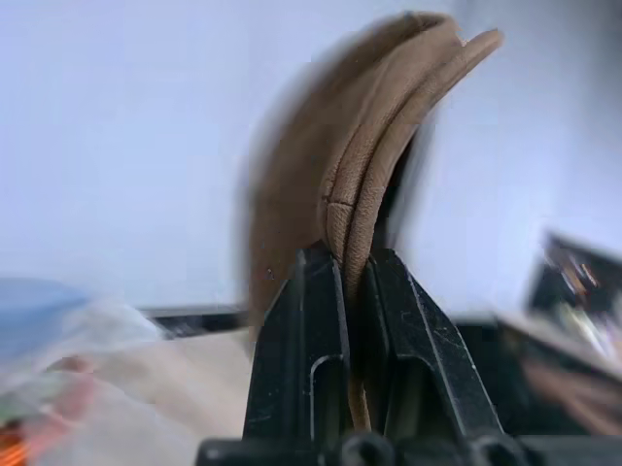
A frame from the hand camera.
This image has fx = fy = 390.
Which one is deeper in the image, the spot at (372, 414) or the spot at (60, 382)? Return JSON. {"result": "spot at (60, 382)"}
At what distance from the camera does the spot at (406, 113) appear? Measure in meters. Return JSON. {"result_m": 0.088}
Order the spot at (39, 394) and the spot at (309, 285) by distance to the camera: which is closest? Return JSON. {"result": "spot at (309, 285)"}
